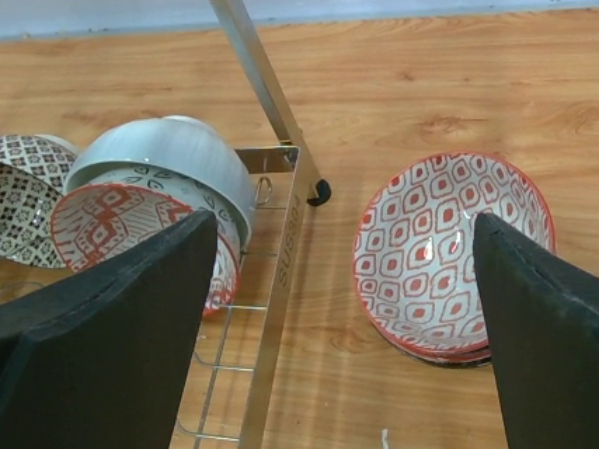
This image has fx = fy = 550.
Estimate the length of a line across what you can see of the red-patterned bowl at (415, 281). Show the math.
Real span ≈ 11.7 cm
Edge pixels: (385, 333), (506, 163)
Span in pixels = √((506 − 385)² + (333 − 163)²) = 209 px
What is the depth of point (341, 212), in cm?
43.8
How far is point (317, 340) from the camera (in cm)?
37.7
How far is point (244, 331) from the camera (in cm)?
38.9
